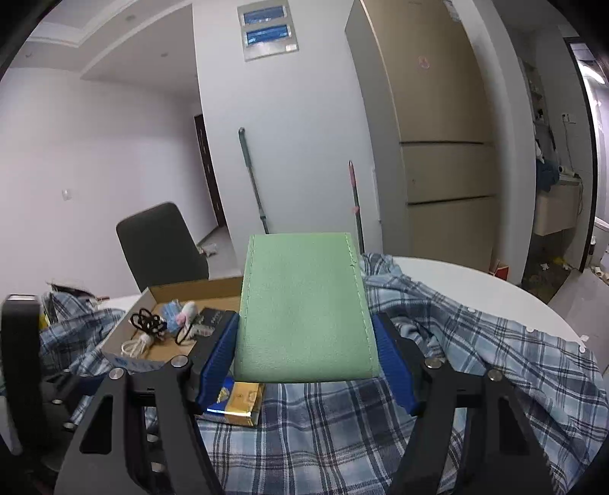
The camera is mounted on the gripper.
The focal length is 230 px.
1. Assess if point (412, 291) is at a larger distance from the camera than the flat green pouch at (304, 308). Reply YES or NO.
YES
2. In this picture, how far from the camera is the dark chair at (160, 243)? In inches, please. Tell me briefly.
The camera sees the dark chair at (160, 243) at a depth of 39.1 in.
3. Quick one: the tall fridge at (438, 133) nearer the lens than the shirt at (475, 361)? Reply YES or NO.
NO
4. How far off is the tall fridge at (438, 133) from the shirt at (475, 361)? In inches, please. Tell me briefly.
The 3D distance between the shirt at (475, 361) and the tall fridge at (438, 133) comes to 36.1 in.
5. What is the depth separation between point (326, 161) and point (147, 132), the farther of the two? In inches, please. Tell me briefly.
Compared with point (326, 161), point (147, 132) is farther from the lens by 35.0 in.
